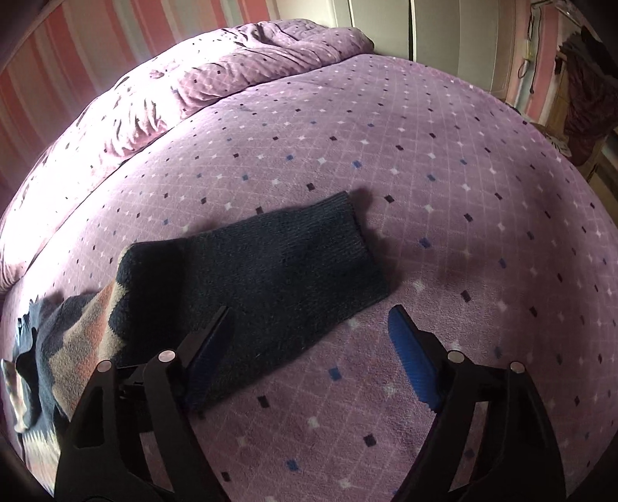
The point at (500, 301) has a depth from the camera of 12.9 cm.
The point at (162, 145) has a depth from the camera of 36.2 cm.
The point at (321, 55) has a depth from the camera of 42.3 cm.
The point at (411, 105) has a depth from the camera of 27.0 cm.
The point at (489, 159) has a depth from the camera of 19.4 cm.
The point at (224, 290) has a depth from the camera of 16.9 cm.
